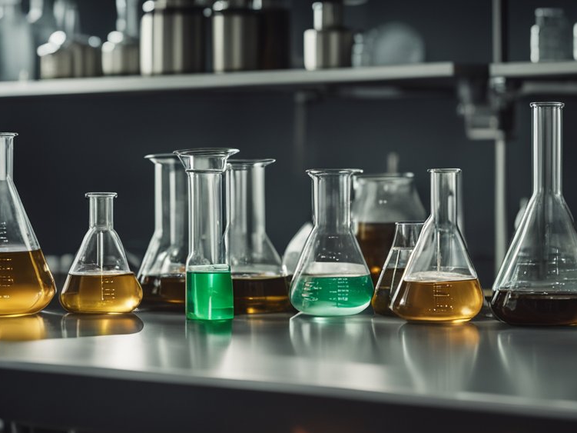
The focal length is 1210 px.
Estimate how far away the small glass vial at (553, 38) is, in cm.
265.6
